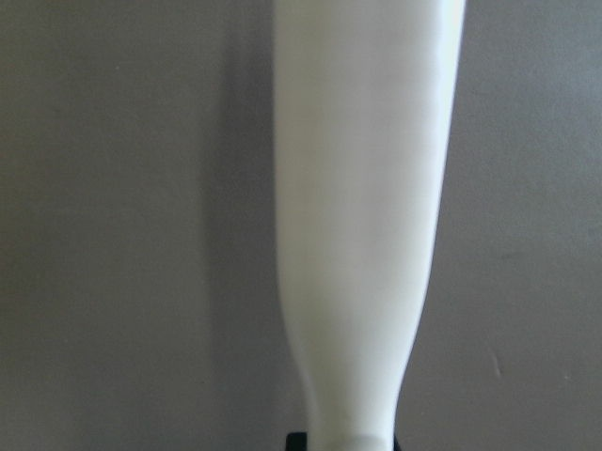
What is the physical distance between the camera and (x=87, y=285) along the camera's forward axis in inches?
8.69

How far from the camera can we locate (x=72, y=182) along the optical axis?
20.8 cm

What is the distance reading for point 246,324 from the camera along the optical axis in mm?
235

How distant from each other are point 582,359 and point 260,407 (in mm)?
196

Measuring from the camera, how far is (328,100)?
0.135 metres

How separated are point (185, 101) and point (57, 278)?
0.110m

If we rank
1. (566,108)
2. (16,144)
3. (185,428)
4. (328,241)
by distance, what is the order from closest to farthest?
(328,241) → (16,144) → (566,108) → (185,428)

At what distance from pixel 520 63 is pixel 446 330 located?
14.7cm

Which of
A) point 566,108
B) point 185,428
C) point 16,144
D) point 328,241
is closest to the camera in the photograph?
point 328,241

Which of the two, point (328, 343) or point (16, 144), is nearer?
point (328, 343)

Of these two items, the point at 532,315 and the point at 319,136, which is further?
the point at 532,315

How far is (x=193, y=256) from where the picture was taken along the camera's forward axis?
8.79 inches

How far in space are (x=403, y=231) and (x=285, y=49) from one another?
72 mm

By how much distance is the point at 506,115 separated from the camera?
0.223 meters

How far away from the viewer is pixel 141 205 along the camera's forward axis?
8.44 inches

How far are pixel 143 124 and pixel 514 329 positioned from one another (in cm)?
23.1

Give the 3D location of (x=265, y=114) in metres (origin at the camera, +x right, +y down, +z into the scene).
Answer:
(-0.018, -0.053, 0.211)

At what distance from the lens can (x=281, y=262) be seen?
146 mm

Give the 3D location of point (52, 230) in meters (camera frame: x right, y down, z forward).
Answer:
(-0.122, 0.003, 0.213)

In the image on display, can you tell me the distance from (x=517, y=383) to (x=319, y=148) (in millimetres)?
213

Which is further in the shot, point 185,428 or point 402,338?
point 185,428

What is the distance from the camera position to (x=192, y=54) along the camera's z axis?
0.201 meters

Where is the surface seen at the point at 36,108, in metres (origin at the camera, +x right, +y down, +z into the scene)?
(-0.122, -0.053, 0.199)
